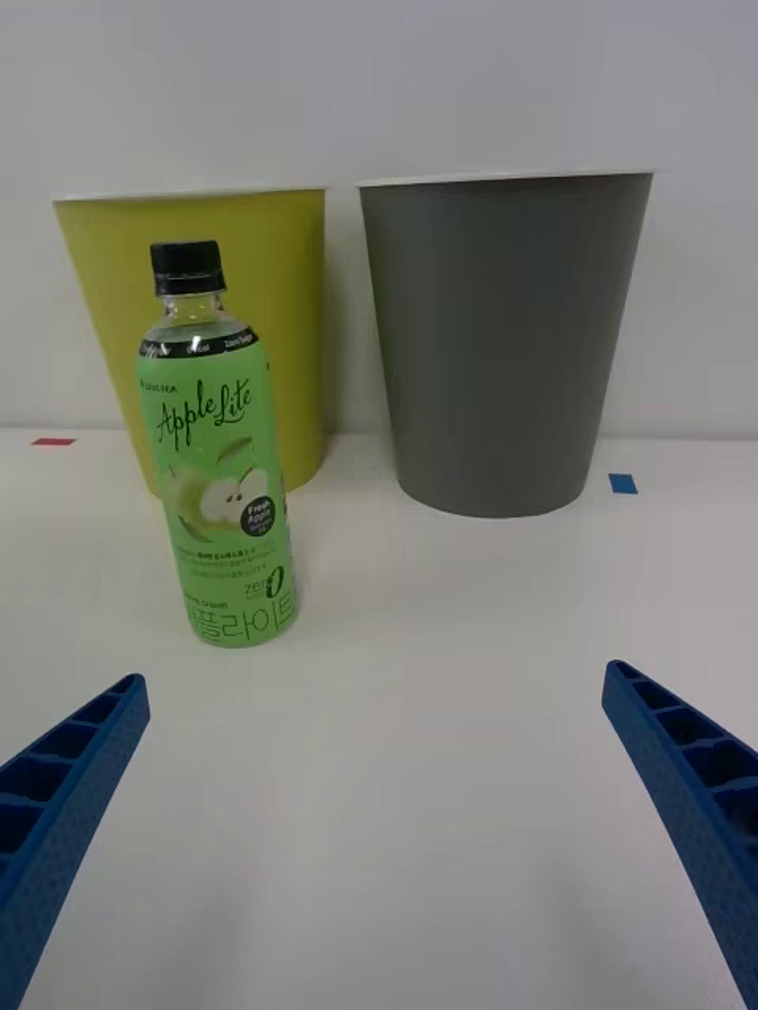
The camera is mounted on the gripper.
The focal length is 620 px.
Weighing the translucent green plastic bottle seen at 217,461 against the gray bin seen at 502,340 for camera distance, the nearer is the translucent green plastic bottle.
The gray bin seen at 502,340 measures 16.8 centimeters across.
